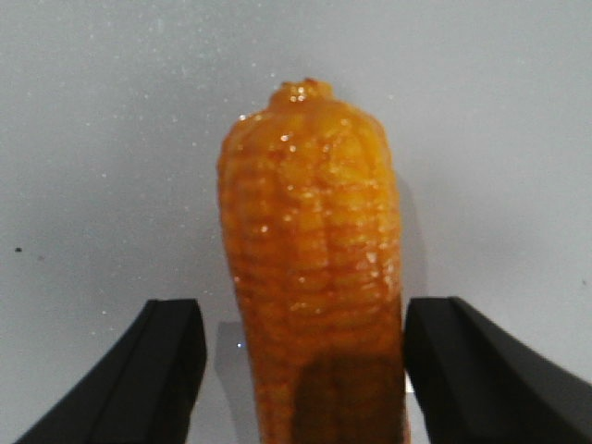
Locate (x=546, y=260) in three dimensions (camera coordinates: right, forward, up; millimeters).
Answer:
(78, 142, -15)

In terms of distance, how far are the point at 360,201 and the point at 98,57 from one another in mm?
99

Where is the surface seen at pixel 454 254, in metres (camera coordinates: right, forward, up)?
(0.050, 0.143, -0.014)

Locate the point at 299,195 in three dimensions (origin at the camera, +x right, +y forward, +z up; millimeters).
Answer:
(1, 99, 3)

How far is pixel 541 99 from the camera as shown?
0.452ft

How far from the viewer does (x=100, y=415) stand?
0.242ft

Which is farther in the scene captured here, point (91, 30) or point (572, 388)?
point (91, 30)

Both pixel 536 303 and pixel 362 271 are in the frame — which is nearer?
pixel 362 271

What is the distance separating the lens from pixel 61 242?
0.149 metres

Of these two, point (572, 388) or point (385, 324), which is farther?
point (385, 324)

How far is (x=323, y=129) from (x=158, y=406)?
6.3 centimetres

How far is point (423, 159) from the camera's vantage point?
14.1cm

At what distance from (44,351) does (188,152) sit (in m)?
0.082

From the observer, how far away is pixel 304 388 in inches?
4.00

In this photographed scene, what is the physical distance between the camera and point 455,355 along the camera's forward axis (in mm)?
89

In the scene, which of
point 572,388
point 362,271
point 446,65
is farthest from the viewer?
point 446,65

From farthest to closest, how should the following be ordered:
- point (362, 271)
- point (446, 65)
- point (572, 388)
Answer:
1. point (446, 65)
2. point (362, 271)
3. point (572, 388)

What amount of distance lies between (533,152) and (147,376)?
0.123 metres

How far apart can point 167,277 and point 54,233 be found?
40 millimetres

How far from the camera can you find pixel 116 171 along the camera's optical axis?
14.7cm

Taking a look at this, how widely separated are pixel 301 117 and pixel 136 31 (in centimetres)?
7.3

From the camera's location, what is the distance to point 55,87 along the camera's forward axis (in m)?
0.145

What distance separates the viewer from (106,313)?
15.0 centimetres
